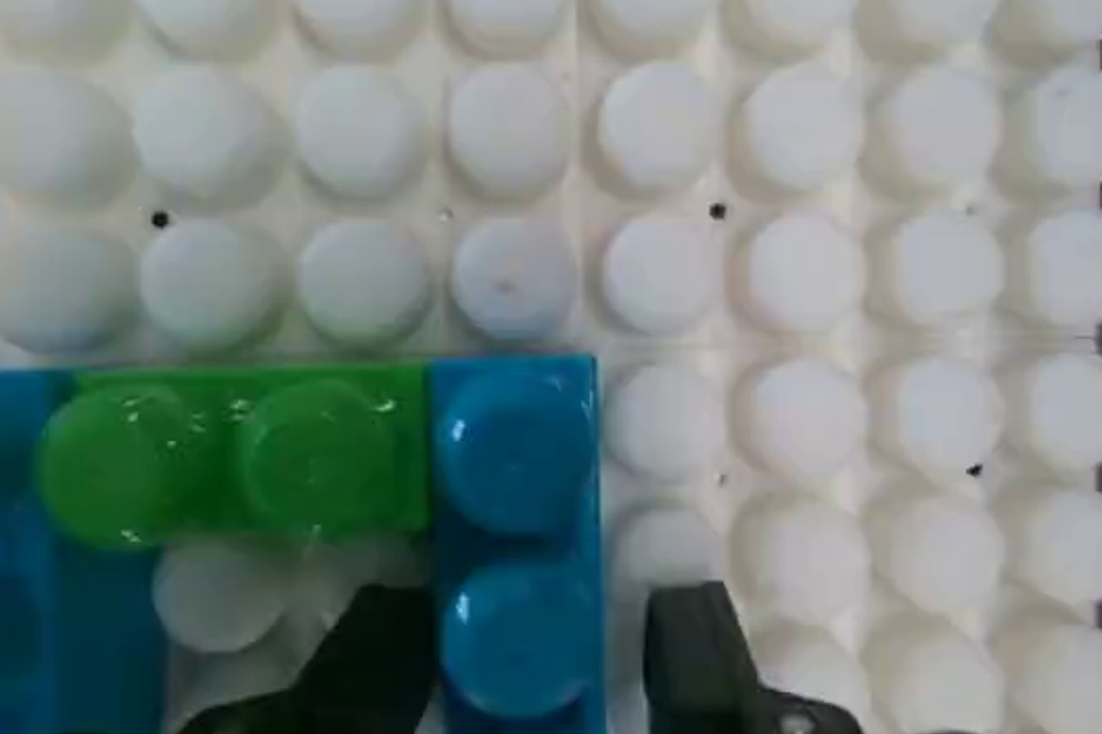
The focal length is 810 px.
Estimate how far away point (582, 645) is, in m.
0.132
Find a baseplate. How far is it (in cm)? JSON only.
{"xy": [820, 170], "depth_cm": 17.5}
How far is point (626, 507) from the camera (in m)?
0.180
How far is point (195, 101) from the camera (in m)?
0.163
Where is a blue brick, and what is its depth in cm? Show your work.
Position in the image: (517, 588)
Opposite edges: (441, 612), (604, 606)
Size in the image = √((604 - 441)² + (612 - 606)²) = 163 px
Physical size ≈ 2.7 cm
Distance = focal length × physical size / size in the image = 810 × 2.7 / 163 = 13.4 cm
